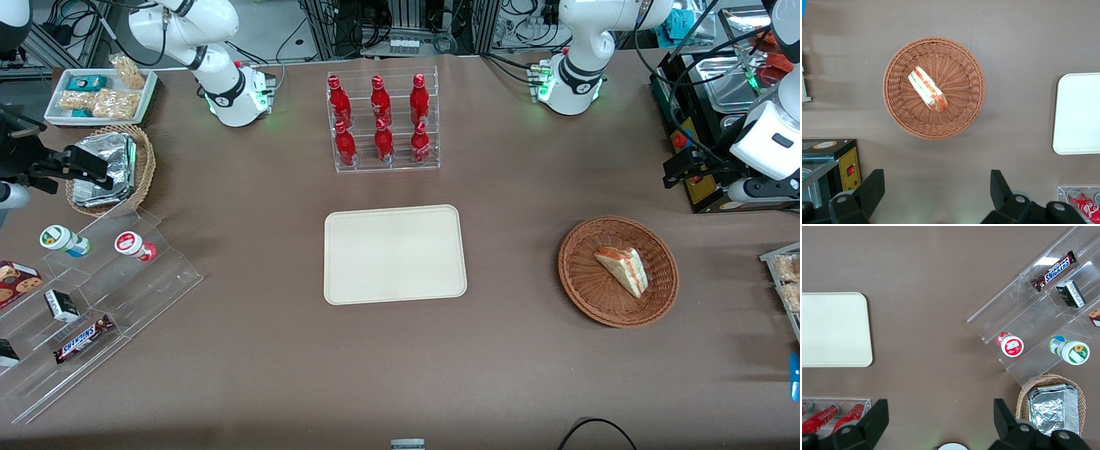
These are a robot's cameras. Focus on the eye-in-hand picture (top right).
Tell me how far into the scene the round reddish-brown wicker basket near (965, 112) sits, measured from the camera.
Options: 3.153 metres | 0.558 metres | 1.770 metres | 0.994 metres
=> 0.558 metres
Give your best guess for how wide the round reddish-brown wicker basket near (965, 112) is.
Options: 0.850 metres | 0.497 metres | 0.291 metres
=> 0.291 metres
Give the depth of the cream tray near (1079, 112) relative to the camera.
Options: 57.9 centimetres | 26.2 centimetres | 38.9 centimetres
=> 57.9 centimetres
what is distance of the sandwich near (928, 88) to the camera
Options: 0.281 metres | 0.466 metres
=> 0.466 metres
